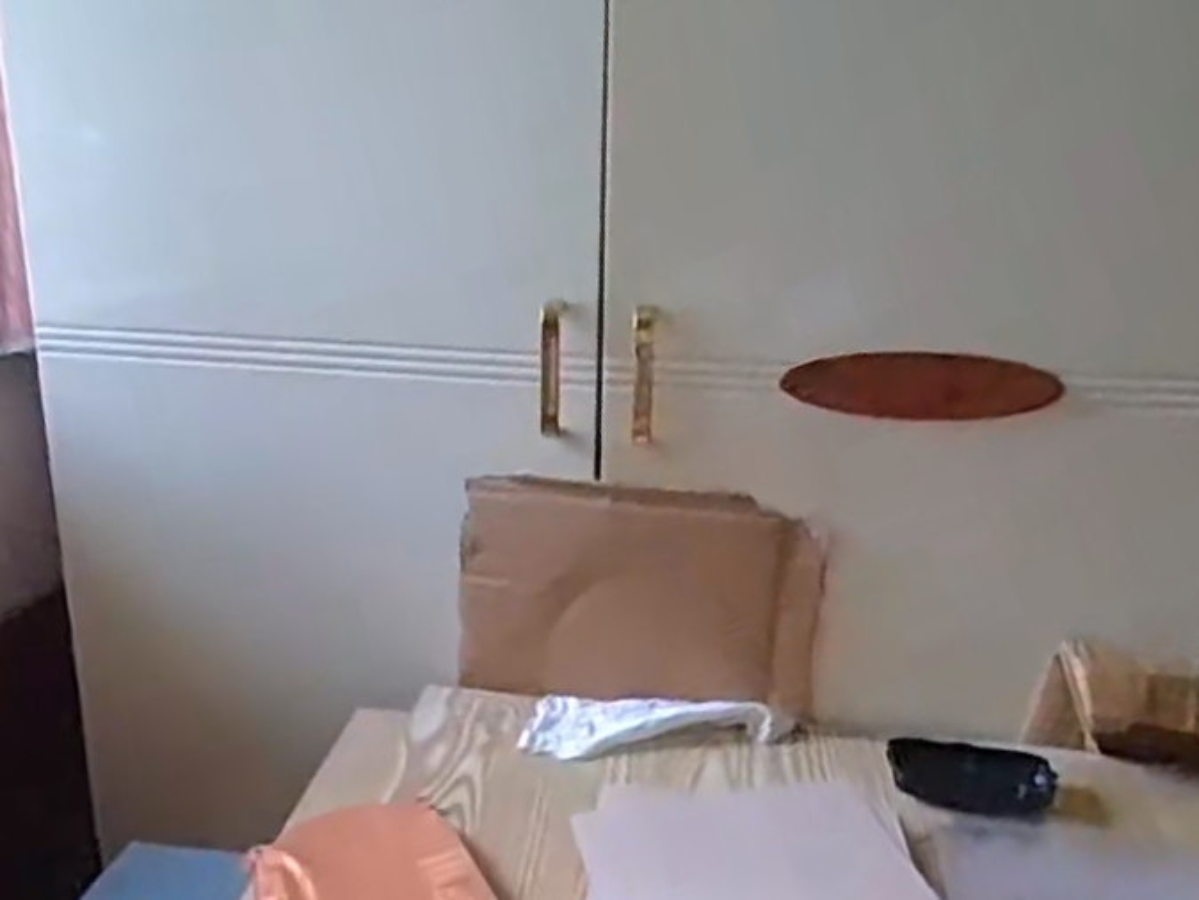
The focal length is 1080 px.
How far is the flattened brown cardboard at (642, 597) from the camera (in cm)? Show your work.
Endpoints: (460, 580), (818, 610)
Real size ≈ 27.5 cm
Apparent size = √((818 − 460)² + (610 − 580)²) = 359 px
Depth = focal length × real size ÷ apparent size = 1080 × 27.5 ÷ 359 = 82.7 cm
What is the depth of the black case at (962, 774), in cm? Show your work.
Endpoints: (889, 766), (1057, 789)
Real size ≈ 11.9 cm
Apparent size = √((1057 − 889)² + (789 − 766)²) = 170 px
Depth = focal length × real size ÷ apparent size = 1080 × 11.9 ÷ 170 = 75.6 cm
